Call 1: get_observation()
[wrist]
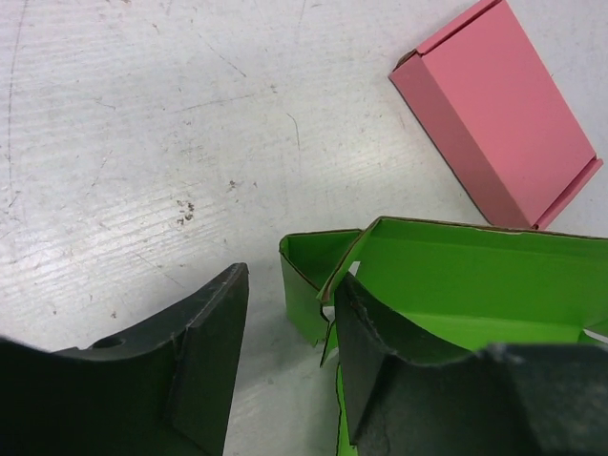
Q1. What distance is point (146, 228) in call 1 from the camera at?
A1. roughly 17.4 cm

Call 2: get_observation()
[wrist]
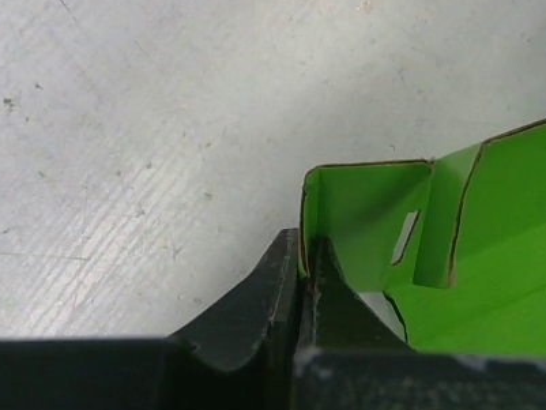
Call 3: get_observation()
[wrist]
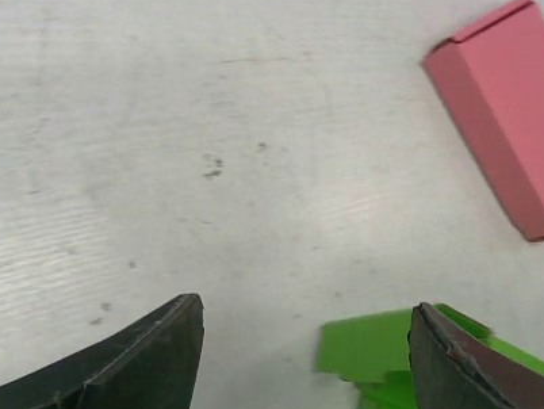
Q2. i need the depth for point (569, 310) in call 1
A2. roughly 17.3 cm

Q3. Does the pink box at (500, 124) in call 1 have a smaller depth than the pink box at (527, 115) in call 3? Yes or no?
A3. yes

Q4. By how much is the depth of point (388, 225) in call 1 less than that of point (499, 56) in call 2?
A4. 9.6 cm

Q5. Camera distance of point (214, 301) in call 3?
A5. roughly 23.0 cm

